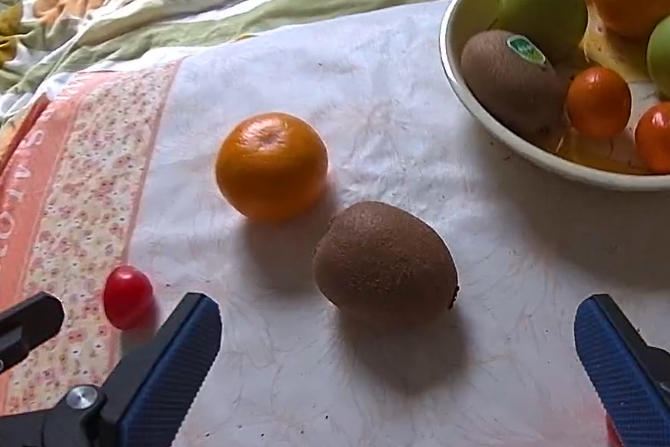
1. Quick one: is the kiwi under 10cm wide? (yes/no)
Yes.
2. Give me the range from the camera to the kiwi. A rough figure will do.
Around 18cm.
